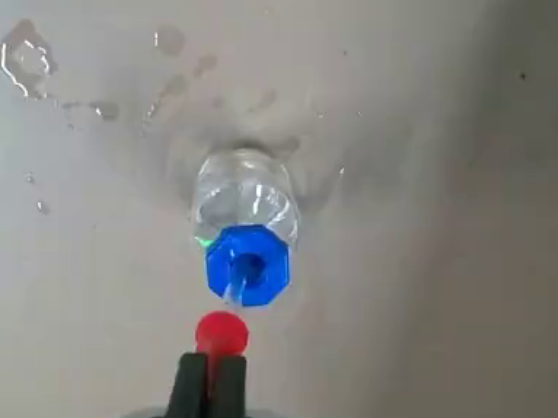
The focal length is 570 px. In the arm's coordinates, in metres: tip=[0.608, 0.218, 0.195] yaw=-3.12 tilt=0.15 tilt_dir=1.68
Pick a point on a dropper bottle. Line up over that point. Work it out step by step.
Dropper bottle: pixel (245, 214)
Where the gripper would land: (223, 262)
Error right in the picture ≈ 0.010 m
Error up in the picture ≈ 0.008 m
Picture right, in the arm's axes = (cos(yaw), sin(yaw)) = (cos(-3.12), sin(-3.12)) = (-1.000, -0.022)
Picture up, in the arm's axes = (-sin(yaw), cos(yaw)) = (0.022, -1.000)
Move = error right × picture right + error up × picture up = 0.010 × (-1.000, -0.022) + 0.008 × (0.022, -1.000) = (-0.010, -0.008) m
Target = tip + move = (0.608, 0.218) + (-0.010, -0.008) = (0.598, 0.210) m
Length of the move = √((-0.010)² + (-0.008)²) = 0.013 m
Lined up already (within 0.02 m)? 0.013 < 0.02, so yes
